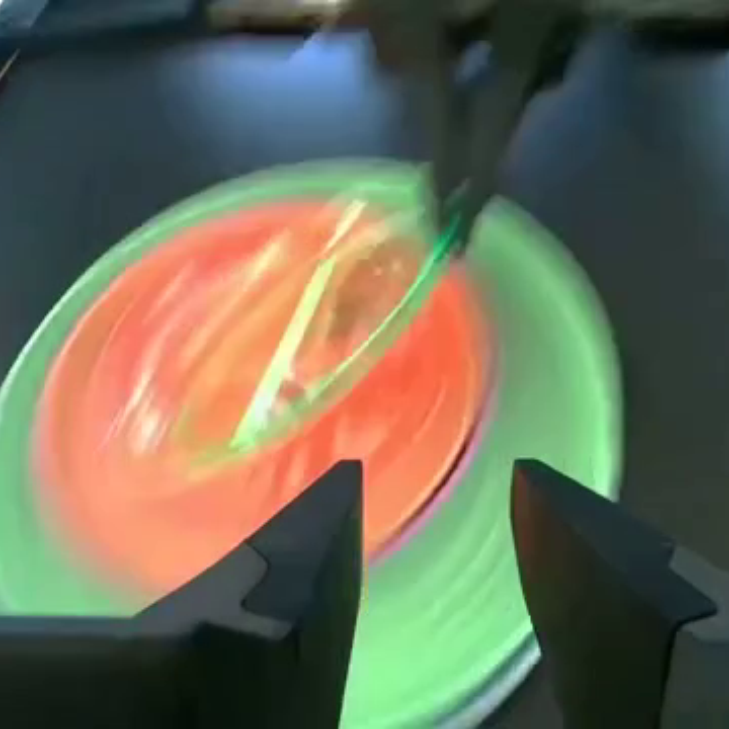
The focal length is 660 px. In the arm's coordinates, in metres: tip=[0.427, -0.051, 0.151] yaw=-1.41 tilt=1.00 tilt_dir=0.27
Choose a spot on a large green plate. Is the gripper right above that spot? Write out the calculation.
Large green plate: at (442, 630)
Going straight down, the gripper lands at: (474, 668)
Offset right in the picture ≈ -0.012 m
Offset up in the picture ≈ 0.016 m
Picture right, in the arm's axes = (cos(yaw), sin(yaw)) = (cos(-1.41), sin(-1.41)) = (0.160, -0.987)
Picture up, in the arm's axes = (-sin(yaw), cos(yaw)) = (0.987, 0.160)
Move = offset right × picture right + offset up × picture up = -0.012 × (0.160, -0.987) + 0.016 × (0.987, 0.160) = (0.014, 0.014) m
Target = tip + move = (0.427, -0.051) + (0.014, 0.014) = (0.441, -0.037) m
Distance to move = √(0.014² + 0.014²) = 0.01980 m
Lined up (within 0.02 m)? 0.01980 < 0.02, so yes
